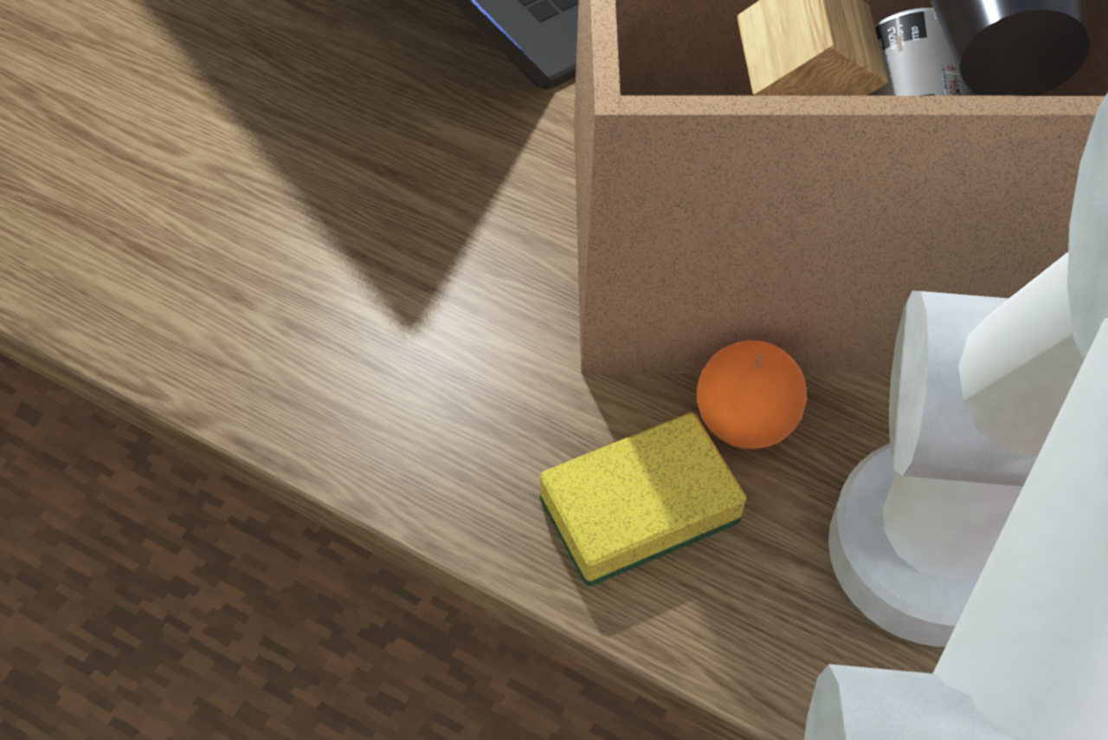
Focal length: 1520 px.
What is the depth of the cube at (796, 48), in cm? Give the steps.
Actual size ≈ 7.3 cm
Endpoints: (744, 48), (879, 48)
Size in the image = 879 − 744 = 135 px
Depth = focal length × actual size ÷ size in the image = 1520 × 7.3 ÷ 135 = 82.2 cm
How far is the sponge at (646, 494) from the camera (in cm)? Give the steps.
Actual size ≈ 10.0 cm
Endpoints: (558, 532), (724, 461)
Size in the image = √((724 − 558)² + (532 − 461)²) = 181 px
Depth = focal length × actual size ÷ size in the image = 1520 × 10.0 ÷ 181 = 84.0 cm
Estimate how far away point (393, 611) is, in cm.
149.6
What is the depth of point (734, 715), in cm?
78.3
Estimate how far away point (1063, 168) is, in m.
0.753
